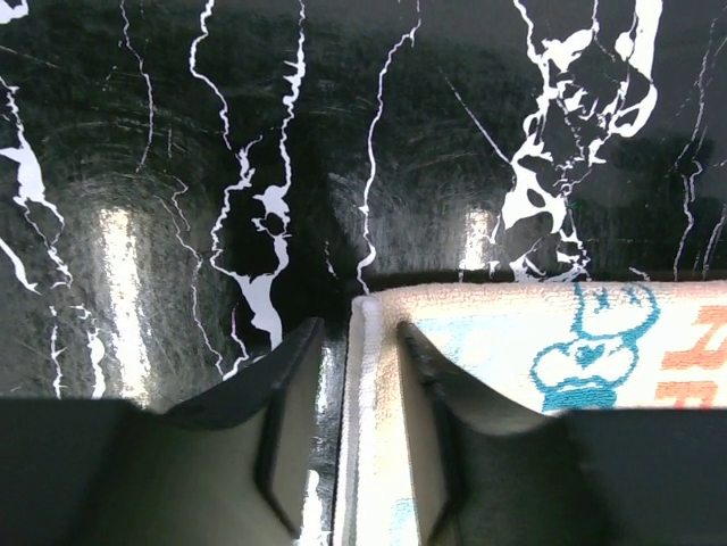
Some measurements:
Q1. Compute the depth of the point at [668, 126] in camera coordinates. (Unit: mm) Roughly is fine. Number only.
A1. 168

Q2. Based on this photo, what's the distance between the point at [668, 126] and the point at [140, 22]? (Unit: mm) Roughly is fine. Number only.
A2. 183

Q3. Compute the depth of the point at [227, 125] in camera coordinates. (Unit: mm) Roughly is fine. Number only.
A3. 127

Q4. is the point at [604, 338] behind the point at [228, 325] depth-wise
Reply YES or NO.
A4. YES.

Q5. Straight-line distance, the point at [604, 338] to the point at [227, 125]? (Unit: mm) Roughly is fine. Number only.
A5. 159

